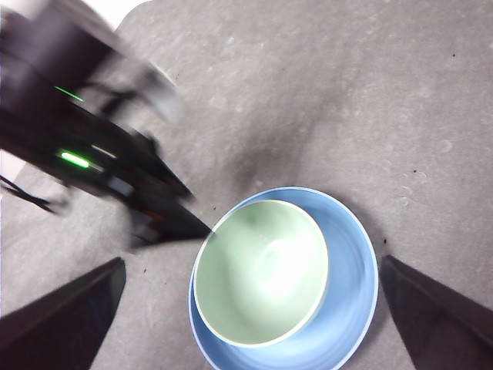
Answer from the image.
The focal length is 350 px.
On a centred gripper, which side is a bumper pad against the blue plate near x=326, y=343 least needed, right or left?
Answer:
Left
If the blue plate near x=326, y=343 were pushed a little toward the right edge of the frame, would it get farther from the centre?
Answer:
Yes
